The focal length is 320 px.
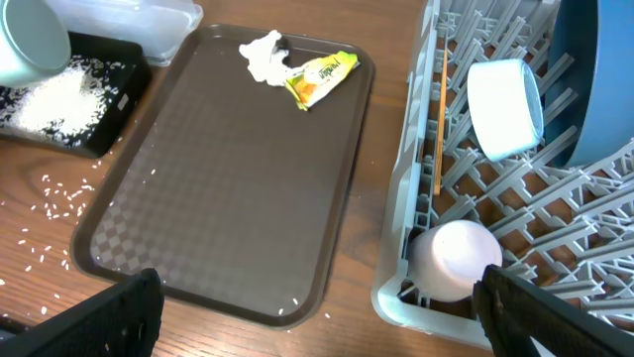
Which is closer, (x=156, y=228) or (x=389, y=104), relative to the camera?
(x=156, y=228)

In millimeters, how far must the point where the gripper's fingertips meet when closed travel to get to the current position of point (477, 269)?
222

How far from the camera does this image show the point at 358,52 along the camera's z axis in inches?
19.43

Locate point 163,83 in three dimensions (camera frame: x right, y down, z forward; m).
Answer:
(-0.223, -0.138, 0.475)

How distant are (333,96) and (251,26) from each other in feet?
0.666

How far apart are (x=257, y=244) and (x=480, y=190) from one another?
276 mm

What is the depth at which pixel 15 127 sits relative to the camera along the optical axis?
0.452 meters

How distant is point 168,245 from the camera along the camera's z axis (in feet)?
1.235

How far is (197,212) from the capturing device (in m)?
0.392

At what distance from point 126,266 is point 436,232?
338 millimetres

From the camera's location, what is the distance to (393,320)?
1.024 feet

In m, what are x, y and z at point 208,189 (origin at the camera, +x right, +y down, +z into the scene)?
(-0.133, 0.016, 0.405)

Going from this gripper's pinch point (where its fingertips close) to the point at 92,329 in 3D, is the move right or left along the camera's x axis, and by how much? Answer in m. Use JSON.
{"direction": "left", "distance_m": 0.045}

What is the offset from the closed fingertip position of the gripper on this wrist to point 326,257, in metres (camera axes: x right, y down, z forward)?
(0.014, 0.056, 0.270)

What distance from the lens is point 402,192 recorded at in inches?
12.71

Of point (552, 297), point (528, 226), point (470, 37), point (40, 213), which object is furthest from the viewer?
point (470, 37)

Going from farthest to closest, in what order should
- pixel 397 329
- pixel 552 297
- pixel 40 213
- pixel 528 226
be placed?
pixel 40 213 → pixel 528 226 → pixel 397 329 → pixel 552 297

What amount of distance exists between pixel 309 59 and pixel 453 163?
0.260 m

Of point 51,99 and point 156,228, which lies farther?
point 51,99

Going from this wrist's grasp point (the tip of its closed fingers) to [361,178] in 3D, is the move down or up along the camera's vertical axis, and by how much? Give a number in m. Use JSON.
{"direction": "up", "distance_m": 0.032}

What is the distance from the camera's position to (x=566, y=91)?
35.2 centimetres

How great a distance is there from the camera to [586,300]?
12.86 inches

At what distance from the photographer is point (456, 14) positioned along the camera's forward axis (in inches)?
20.01

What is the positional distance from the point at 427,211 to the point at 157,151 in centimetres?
35.5

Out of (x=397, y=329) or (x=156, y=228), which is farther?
(x=156, y=228)

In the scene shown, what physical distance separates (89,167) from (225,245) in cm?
22.2

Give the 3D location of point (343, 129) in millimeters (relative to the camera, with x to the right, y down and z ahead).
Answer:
(40, -65, 439)
